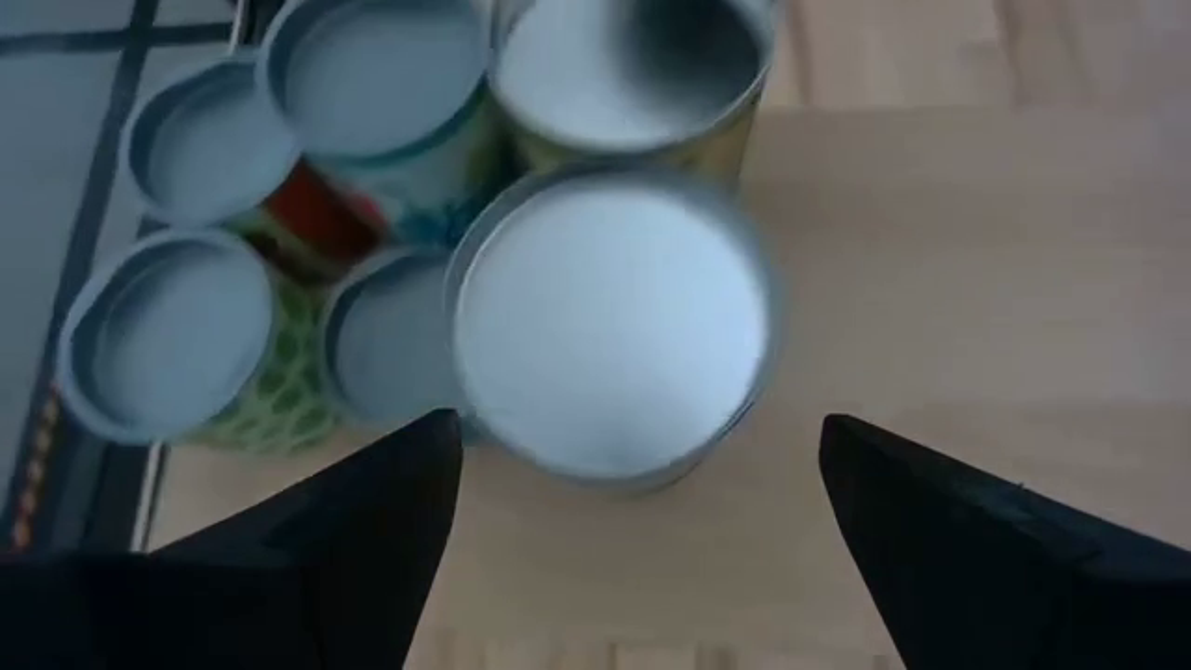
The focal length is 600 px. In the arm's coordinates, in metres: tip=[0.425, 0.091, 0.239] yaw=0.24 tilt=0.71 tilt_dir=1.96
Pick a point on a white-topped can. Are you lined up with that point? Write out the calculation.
White-topped can: at (611, 326)
Where the gripper would land if lowered straight down: (656, 449)
Error right in the image ≈ -0.008 m
Error up in the image ≈ 0.023 m
Image right, in the arm's axes = (cos(yaw), sin(yaw)) = (cos(0.24), sin(0.24)) = (0.971, 0.238)
Image up, in the arm's axes = (-sin(yaw), cos(yaw)) = (-0.238, 0.971)
Move = error right · image right + error up · image up = -0.008 · (0.971, 0.238) + 0.023 · (-0.238, 0.971) = (-0.013, 0.020) m
Goal = tip + move = (0.425, 0.091) + (-0.013, 0.020) = (0.412, 0.111) m
Length of the move = √((-0.013)² + 0.020²) = 0.024 m
Lined up (within 0.02 m)? 0.024 ≥ 0.02, so no
